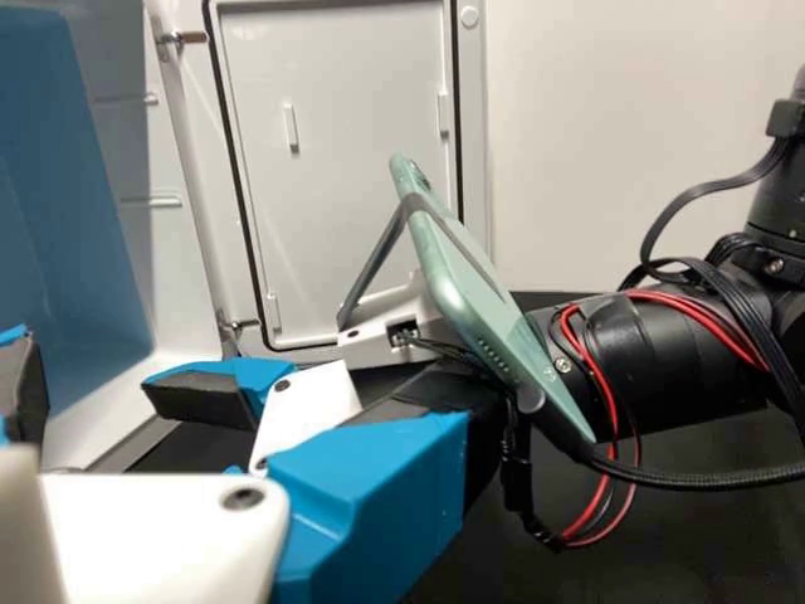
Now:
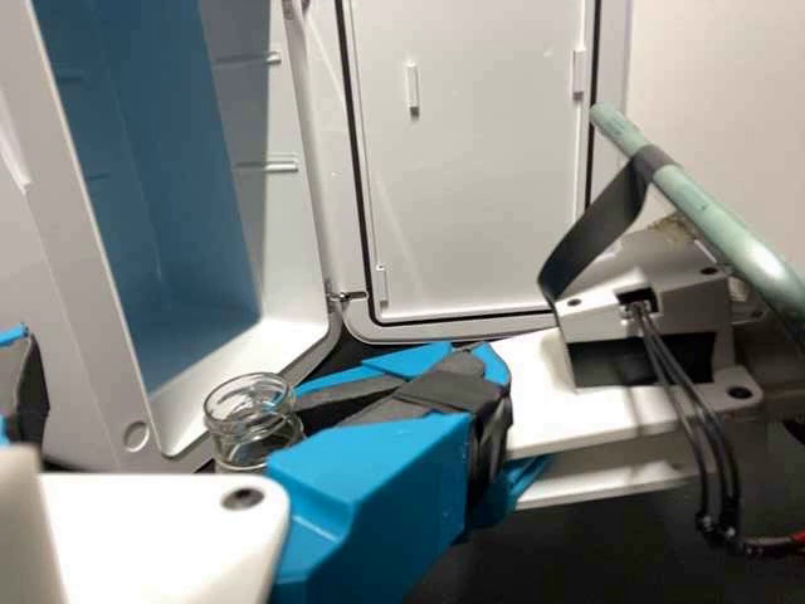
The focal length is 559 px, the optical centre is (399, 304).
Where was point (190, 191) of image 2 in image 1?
[75, 226]
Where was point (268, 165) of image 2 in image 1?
[152, 200]
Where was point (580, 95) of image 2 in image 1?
[446, 133]
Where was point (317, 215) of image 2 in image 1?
[205, 248]
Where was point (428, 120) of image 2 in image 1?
[307, 156]
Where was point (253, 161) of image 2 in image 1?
[136, 197]
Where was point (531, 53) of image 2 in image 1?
[399, 97]
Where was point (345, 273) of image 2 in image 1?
[236, 303]
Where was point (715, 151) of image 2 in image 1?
[574, 181]
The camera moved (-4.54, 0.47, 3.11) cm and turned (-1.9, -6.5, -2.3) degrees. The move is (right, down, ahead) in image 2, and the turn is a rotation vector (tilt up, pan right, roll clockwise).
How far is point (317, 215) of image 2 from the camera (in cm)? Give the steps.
Same point in image 1: (205, 248)
Lens distortion: small
Corrected for the turn = (205, 248) rotated by (1.9, 6.5, 2.3) degrees = (276, 225)
Parallax in x = 276 - 317 = -41 px
Pixels from centre = 276 - 399 = -123 px
Depth = (focal length × move right - pixels from centre × move ahead) / parallax = (559 × (-4.54) - (-123) × 3.11) / (-41) = (-2537.86 - (-382.53)) / (-41) = -2155.33 / (-41) = 52.6 cm
